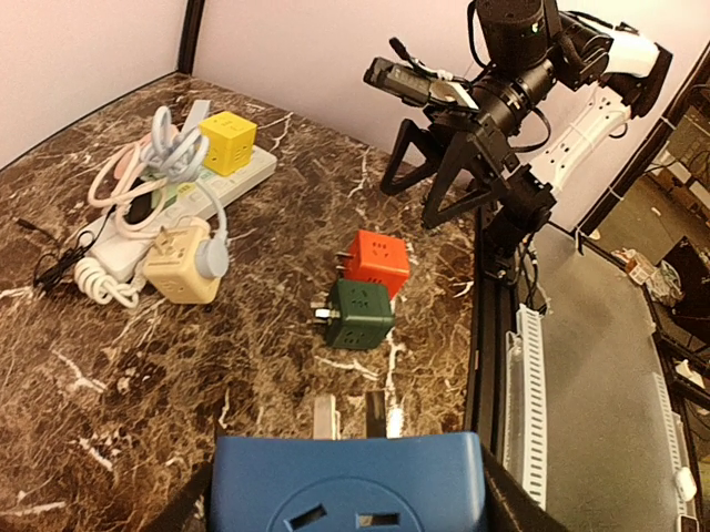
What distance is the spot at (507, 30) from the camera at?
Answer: 9.6 in
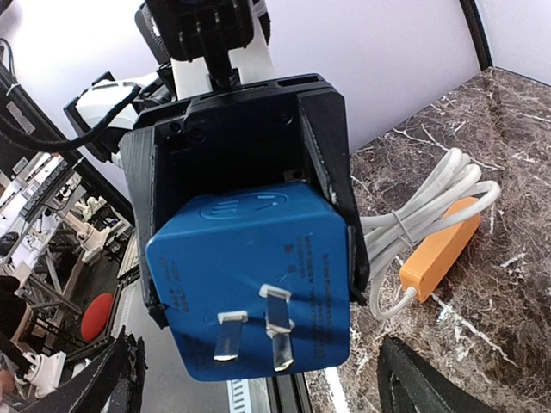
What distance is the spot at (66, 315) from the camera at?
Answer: 108.9 in
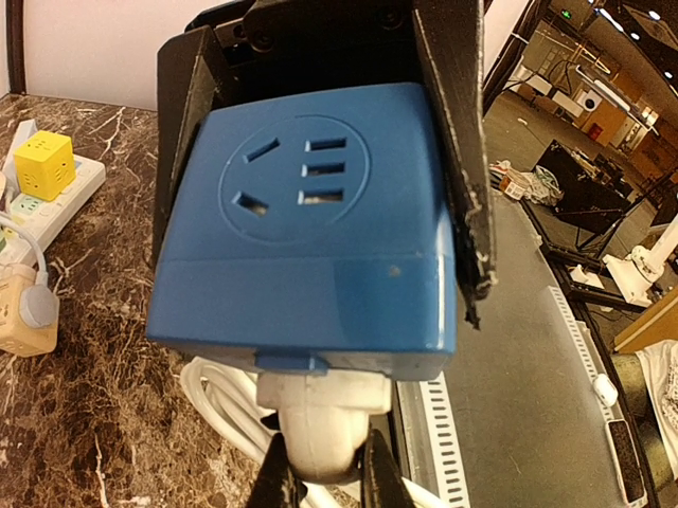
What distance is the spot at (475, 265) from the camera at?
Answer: 2.4 in
